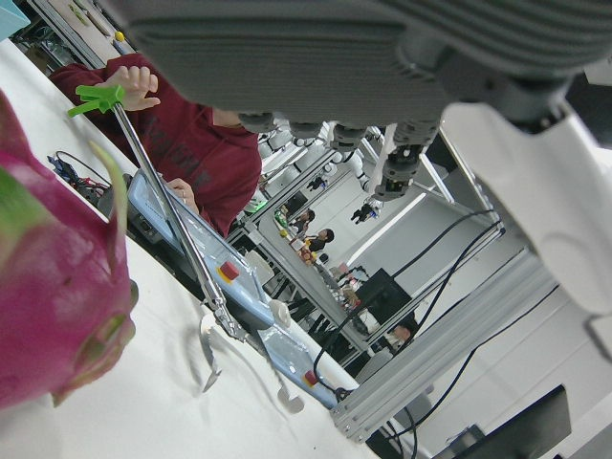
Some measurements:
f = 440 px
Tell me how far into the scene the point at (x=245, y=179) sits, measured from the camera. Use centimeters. 142.2 cm.
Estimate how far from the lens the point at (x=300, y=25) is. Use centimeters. 7.1 cm.
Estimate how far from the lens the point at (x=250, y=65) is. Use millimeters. 79 mm.
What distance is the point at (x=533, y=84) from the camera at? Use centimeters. 6.7 cm.
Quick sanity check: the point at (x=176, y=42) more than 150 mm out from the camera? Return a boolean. False
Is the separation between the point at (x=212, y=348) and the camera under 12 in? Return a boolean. False
